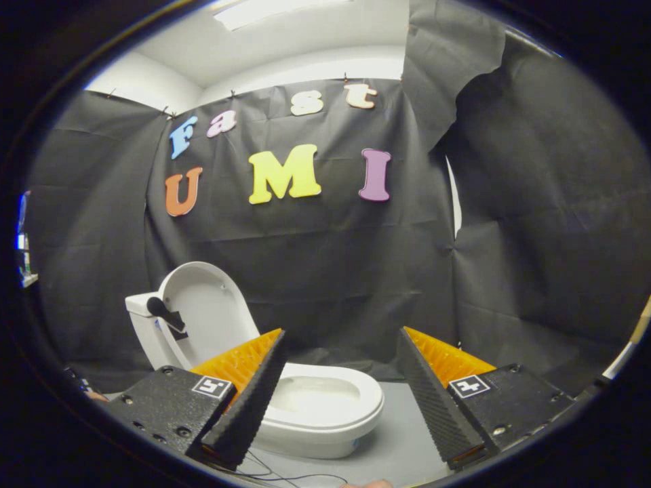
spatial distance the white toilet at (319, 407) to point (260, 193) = 43.1 inches
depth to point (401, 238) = 40.7 inches
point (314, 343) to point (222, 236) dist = 34.5 inches
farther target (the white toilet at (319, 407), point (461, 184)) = Point (461, 184)
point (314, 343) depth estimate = 45.5 inches
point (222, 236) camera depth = 44.3 inches
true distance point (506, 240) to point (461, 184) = 14.1 inches
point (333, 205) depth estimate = 41.8 inches
